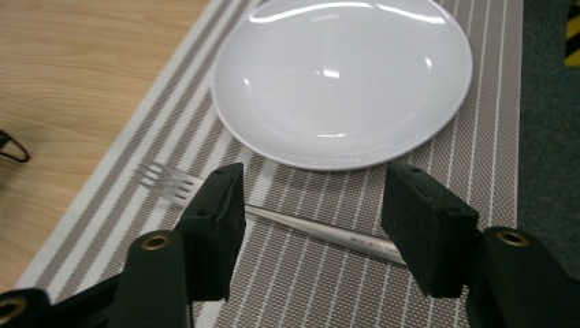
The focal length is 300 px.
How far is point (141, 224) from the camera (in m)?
0.215
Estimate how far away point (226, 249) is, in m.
0.077
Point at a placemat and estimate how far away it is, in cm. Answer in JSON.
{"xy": [307, 283], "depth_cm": 17.8}
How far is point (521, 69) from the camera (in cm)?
22.6
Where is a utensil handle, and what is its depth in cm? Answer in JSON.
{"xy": [367, 243], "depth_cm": 17.9}
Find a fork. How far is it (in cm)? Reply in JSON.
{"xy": [171, 183], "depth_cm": 22.7}
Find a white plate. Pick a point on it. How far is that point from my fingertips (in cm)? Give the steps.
Where the fingertips would meet: at (313, 181), depth ≈ 11.2 cm
White plate: at (341, 79), depth ≈ 24.5 cm
Forward = object depth - fingertip depth = 24.5 - 11.2 = 13.3 cm
Right of the fingertips ≈ 3.4 cm
Down from the fingertips ≈ -7.6 cm
Distance = √(forward² + right² + down²) = √(13.3² + 3.4² + (-7.6)²) = 15.7 cm
